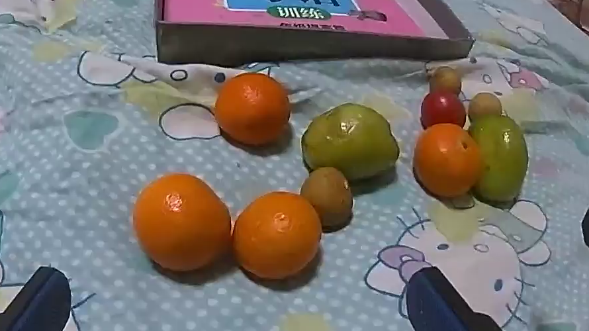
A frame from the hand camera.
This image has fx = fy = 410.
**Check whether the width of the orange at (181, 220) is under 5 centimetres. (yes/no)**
Yes.

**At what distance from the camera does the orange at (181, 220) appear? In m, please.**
0.148

